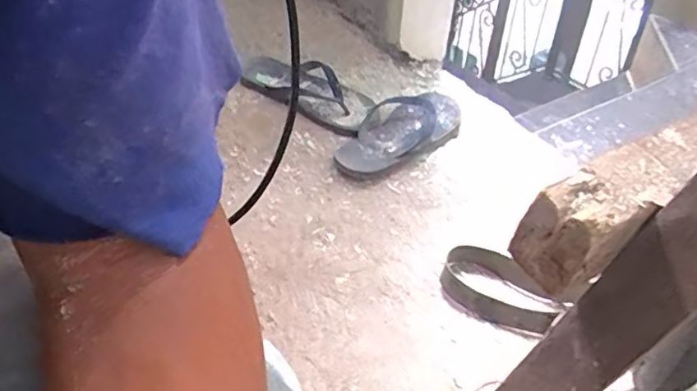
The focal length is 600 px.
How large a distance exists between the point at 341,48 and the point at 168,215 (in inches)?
40.69

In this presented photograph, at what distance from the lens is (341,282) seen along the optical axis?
0.73 meters

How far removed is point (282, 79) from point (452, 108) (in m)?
0.31

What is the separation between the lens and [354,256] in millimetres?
774

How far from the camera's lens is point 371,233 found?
0.81 m

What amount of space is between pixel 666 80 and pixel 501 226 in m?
0.82

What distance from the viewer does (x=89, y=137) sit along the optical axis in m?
0.21

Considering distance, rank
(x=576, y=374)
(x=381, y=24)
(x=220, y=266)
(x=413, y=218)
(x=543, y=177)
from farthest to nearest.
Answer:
(x=381, y=24)
(x=543, y=177)
(x=413, y=218)
(x=576, y=374)
(x=220, y=266)

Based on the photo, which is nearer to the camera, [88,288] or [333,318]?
[88,288]

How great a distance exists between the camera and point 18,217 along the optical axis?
0.23 m

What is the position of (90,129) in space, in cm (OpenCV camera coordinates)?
(-9.2, -2.3, 21.2)

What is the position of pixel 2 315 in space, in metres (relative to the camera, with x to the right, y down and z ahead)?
(-0.174, 0.060, 0.300)

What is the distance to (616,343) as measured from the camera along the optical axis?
350 mm

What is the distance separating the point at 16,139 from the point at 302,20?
3.783 feet

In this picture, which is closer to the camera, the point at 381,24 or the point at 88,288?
the point at 88,288

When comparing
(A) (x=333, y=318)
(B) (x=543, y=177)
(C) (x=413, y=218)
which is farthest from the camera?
(B) (x=543, y=177)

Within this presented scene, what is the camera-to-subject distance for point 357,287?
729 millimetres

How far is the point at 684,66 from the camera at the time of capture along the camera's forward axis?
6.436 feet

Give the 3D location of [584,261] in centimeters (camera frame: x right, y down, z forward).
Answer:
(11.8, 3.3, 29.9)

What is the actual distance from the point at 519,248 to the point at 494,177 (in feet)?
2.79

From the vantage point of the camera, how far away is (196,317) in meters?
0.24

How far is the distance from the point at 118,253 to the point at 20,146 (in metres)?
0.06

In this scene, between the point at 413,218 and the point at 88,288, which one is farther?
the point at 413,218
